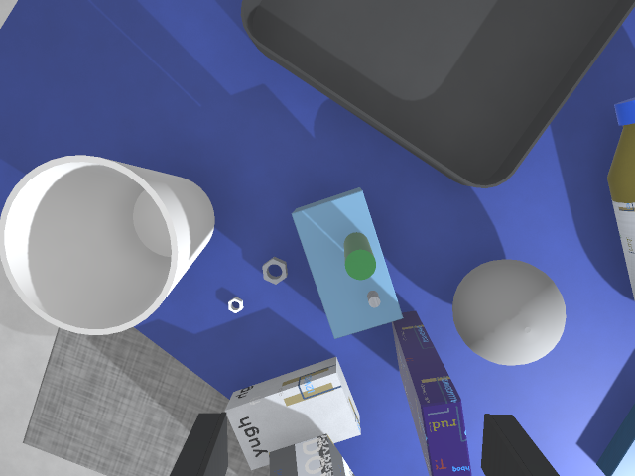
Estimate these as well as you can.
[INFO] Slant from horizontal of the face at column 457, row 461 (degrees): 0°
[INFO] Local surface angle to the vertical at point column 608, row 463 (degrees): 0°
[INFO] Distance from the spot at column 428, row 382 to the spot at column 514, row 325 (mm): 71 millimetres
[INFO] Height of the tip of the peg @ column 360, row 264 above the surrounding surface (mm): 58 millimetres
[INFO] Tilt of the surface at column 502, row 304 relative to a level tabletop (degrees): 35°
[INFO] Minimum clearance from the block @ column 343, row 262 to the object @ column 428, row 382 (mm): 7 millimetres
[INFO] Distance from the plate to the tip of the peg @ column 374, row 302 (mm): 14 millimetres
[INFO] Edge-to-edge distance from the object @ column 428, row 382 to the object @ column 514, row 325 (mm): 20 millimetres
